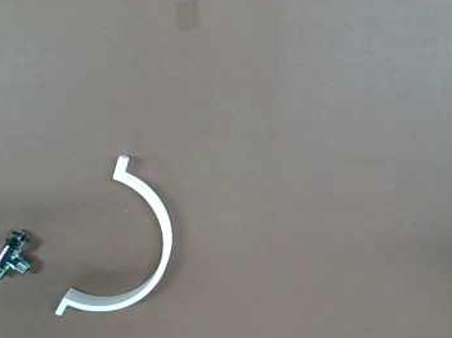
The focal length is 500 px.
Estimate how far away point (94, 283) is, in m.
0.574
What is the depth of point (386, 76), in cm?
53.6
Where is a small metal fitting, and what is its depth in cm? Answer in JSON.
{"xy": [8, 261], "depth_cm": 55.5}
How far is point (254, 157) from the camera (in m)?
0.551
